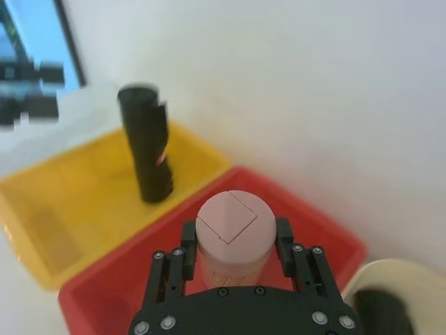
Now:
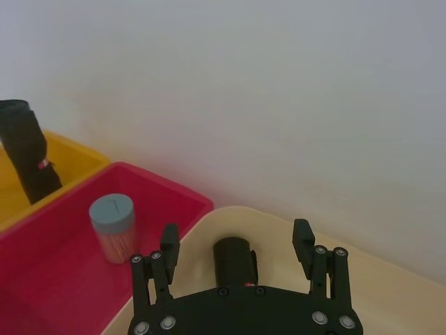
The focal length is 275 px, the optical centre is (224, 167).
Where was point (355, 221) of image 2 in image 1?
out of view
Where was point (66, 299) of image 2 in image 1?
hidden
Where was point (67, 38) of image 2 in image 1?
out of view
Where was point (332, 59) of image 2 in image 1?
out of view
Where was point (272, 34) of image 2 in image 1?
out of view
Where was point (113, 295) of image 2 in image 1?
hidden
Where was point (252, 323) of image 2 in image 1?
on the gripper
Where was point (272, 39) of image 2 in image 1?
out of view
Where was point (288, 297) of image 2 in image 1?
on the gripper
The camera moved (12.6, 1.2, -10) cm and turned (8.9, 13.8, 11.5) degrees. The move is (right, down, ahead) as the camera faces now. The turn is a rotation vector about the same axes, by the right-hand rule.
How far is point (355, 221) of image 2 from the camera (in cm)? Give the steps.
Match in image 1: out of view, so can't triangulate
Depth ≈ 32.6 cm
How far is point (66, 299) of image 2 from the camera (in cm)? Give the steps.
Match in image 1: hidden, so can't triangulate
Depth ≈ 31.2 cm
